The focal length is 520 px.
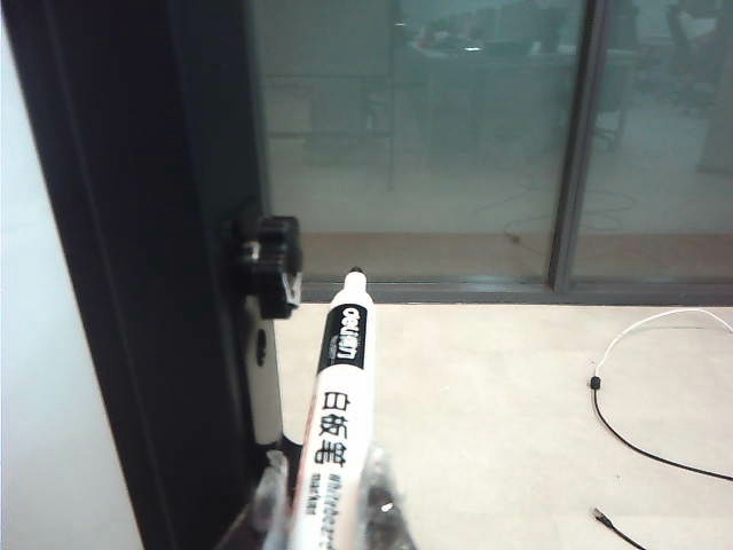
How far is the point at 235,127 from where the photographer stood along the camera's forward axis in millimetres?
99

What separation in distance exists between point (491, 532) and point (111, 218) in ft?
3.749

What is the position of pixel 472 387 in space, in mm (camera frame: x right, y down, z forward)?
(284, 327, 1489)

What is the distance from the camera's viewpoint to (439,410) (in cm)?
140.1

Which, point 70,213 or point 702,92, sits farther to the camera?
point 702,92

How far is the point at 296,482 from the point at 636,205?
1918 millimetres

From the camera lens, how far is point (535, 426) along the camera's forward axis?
134.4 centimetres

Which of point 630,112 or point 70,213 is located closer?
point 70,213

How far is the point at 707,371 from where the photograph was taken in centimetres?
157.8

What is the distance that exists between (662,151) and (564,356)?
2.416 feet

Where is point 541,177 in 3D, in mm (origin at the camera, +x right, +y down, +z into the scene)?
(558, -320, 1732)

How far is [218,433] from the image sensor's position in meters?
0.111

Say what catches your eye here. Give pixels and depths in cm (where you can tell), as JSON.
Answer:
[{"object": "pen", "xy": [338, 401], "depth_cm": 11.6}, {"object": "glass wall", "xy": [458, 138]}]

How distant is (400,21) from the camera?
1527mm

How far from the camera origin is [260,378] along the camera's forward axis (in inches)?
4.69

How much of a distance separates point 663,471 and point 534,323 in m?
0.681

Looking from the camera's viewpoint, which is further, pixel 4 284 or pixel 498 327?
pixel 498 327

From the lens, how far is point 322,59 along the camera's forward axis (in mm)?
1575
